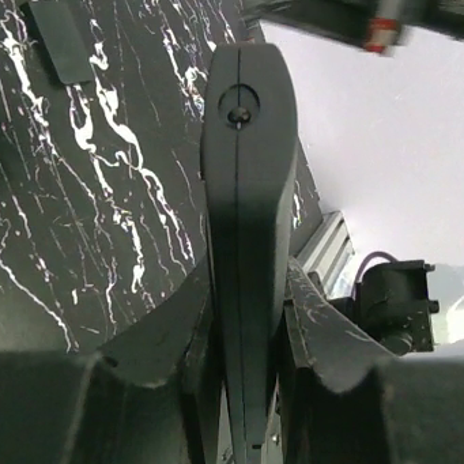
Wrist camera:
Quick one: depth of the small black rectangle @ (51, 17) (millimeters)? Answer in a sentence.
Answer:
The small black rectangle @ (51, 17) appears at a camera distance of 350 millimeters.
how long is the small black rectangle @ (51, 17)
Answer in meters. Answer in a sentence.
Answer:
The physical length of the small black rectangle @ (51, 17) comes to roughly 0.057 meters.
